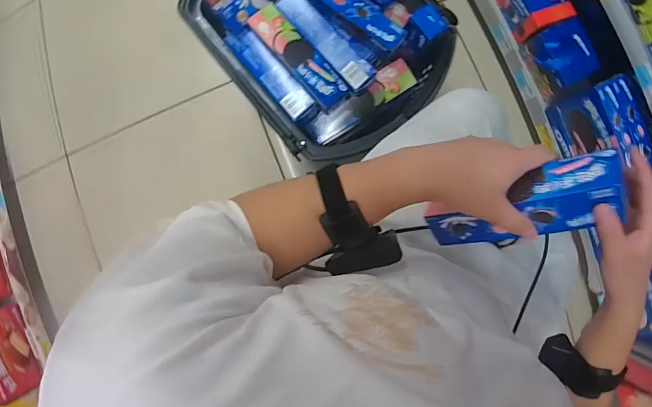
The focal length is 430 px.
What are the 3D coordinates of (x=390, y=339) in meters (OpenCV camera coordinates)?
(0.038, 0.082, 0.241)

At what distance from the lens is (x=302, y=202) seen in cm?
39.7

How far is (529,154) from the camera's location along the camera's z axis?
1.214 feet

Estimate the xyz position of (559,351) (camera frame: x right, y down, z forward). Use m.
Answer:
(0.238, 0.163, 0.373)

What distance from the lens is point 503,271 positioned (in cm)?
57.3

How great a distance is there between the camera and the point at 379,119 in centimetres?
74.2

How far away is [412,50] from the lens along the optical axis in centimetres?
73.7

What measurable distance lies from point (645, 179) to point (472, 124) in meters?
0.313

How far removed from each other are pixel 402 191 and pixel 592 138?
70.5 cm

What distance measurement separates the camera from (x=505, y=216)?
0.374 metres

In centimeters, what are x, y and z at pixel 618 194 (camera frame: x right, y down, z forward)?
(25.9, 0.4, 31.2)

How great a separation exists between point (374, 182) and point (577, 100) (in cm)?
75.1

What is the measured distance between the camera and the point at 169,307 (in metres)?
0.204

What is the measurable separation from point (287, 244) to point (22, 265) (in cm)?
119.5

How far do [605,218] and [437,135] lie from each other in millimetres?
308

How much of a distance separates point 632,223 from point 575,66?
27.18 inches

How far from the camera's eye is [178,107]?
47.39 inches

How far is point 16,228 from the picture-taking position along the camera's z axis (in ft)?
3.740
